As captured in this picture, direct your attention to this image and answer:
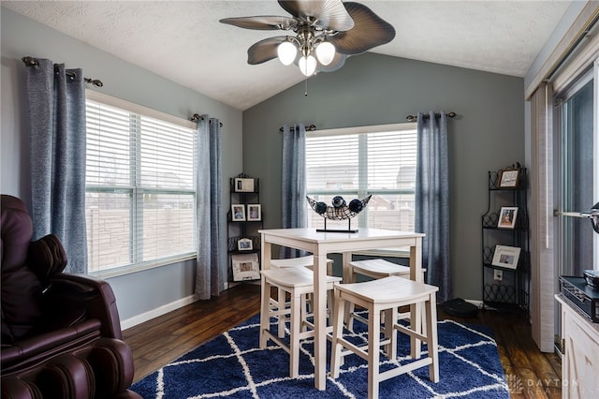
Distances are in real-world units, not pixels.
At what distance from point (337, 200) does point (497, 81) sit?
7.79 ft

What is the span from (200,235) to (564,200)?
10.8 feet

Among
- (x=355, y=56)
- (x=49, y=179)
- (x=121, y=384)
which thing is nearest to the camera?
(x=121, y=384)

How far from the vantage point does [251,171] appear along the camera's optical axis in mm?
4543

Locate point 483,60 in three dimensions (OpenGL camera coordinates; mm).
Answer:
(1771, 1338, -3188)

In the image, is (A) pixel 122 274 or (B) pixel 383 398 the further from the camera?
(A) pixel 122 274

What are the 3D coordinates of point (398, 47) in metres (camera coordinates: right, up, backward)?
(1.04, 1.60, -3.48)

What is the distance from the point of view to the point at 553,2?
2.08 metres

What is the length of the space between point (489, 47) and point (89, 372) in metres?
3.65

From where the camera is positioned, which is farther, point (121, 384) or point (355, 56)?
point (355, 56)

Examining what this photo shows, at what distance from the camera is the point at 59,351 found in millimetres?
1571

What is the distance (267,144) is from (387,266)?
97.3 inches

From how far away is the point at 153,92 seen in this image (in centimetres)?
325

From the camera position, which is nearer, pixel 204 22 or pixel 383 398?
pixel 383 398

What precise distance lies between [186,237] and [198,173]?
0.73 metres

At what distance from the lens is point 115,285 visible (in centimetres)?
285

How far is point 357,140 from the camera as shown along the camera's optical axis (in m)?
4.02

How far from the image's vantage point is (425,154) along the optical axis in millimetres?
3555

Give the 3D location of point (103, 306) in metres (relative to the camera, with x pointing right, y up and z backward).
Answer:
(-1.04, -0.57, -1.76)

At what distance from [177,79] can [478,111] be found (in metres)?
3.17

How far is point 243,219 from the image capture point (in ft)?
14.0

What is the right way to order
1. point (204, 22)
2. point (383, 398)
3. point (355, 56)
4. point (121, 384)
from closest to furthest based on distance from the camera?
point (121, 384) < point (383, 398) < point (204, 22) < point (355, 56)

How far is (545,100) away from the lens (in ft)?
8.07
